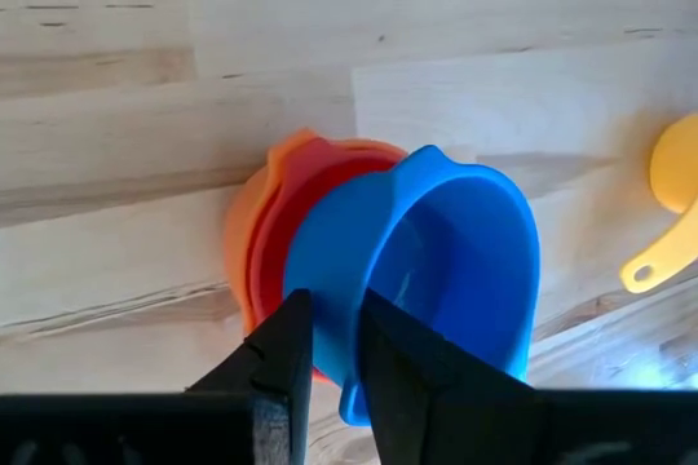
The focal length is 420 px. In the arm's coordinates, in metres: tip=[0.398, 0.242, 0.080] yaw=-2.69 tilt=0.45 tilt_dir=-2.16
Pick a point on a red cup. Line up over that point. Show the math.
Red cup: pixel (282, 246)
Spot straight below the gripper: (247, 251)
Offset right in the image: about -0.007 m (measured in the arm's xy plane; from this camera angle, the point appears right of the landing spot)
Offset up in the image: about 0.012 m
Image right, in the arm's axes = (cos(yaw), sin(yaw)) = (cos(-2.69), sin(-2.69)) = (-0.900, -0.436)
Image up, in the arm's axes = (-sin(yaw), cos(yaw)) = (0.436, -0.900)
Move = offset right * image right + offset up * image up = -0.007 * (-0.900, -0.436) + 0.012 * (0.436, -0.900) = (0.012, -0.008) m
New position = tip + move = (0.398, 0.242) + (0.012, -0.008) = (0.410, 0.234) m
Distance to move = sqrt(0.012^2 + (-0.008)^2) = 0.014 m
Lined up to begin with (within 0.02 m)? 0.014 < 0.02, so yes
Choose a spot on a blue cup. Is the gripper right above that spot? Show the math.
Blue cup: pixel (444, 270)
Spot straight below the gripper: (247, 251)
Offset right in the image: about 0.051 m
Offset up in the image: about 0.001 m
Image right, in the arm's axes = (cos(yaw), sin(yaw)) = (cos(-2.69), sin(-2.69)) = (-0.900, -0.436)
Image up, in the arm's axes = (-sin(yaw), cos(yaw)) = (0.436, -0.900)
Move = offset right * image right + offset up * image up = 0.051 * (-0.900, -0.436) + 0.001 * (0.436, -0.900) = (-0.045, -0.023) m
New position = tip + move = (0.398, 0.242) + (-0.045, -0.023) = (0.353, 0.219) m
Distance to move = sqrt((-0.045)^2 + (-0.023)^2) = 0.051 m
Lined up (within 0.02 m)? 0.051 >= 0.02, so no
